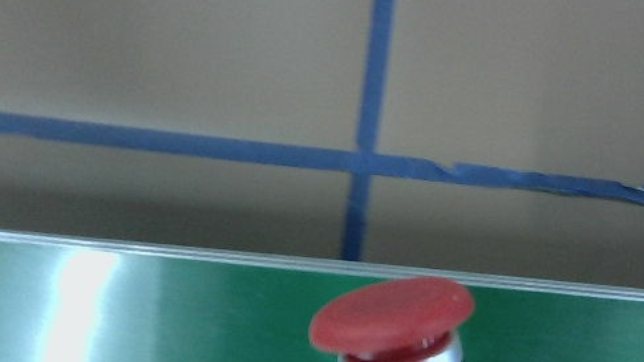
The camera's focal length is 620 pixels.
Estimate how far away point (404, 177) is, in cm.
28.7
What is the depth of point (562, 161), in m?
0.288
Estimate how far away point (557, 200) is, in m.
0.290
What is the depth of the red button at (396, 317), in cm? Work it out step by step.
Actual size: about 3.9 cm
Opposite edges: (310, 333), (475, 304)
Size in pixels = sqrt((475 - 310)^2 + (333 - 304)^2) = 168 px
Distance = focal length * actual size / size in pixels = 620 * 3.9 / 168 = 14.4 cm
